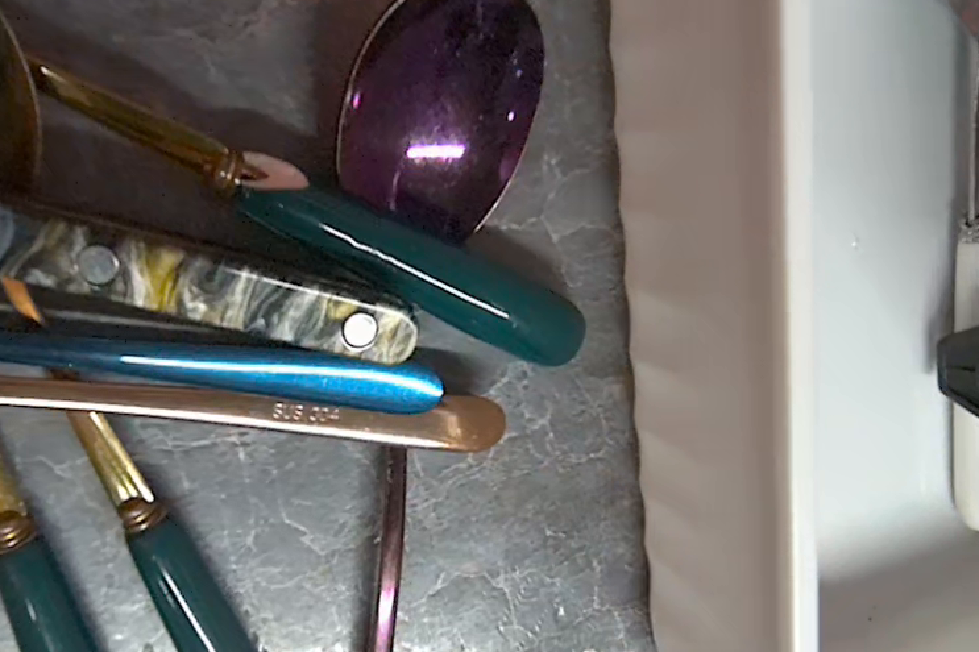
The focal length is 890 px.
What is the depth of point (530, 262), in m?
0.20
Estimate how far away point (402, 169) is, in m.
0.16
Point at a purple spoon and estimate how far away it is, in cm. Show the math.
Pixel: (451, 58)
Edge pixels: (355, 68), (531, 127)
Size in the image = √((531 - 355)² + (127 - 68)²) = 186 px
True size ≈ 3.5 cm
Depth = focal length · true size / size in the image = 890 · 3.5 / 186 = 16.7 cm
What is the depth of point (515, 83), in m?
0.16
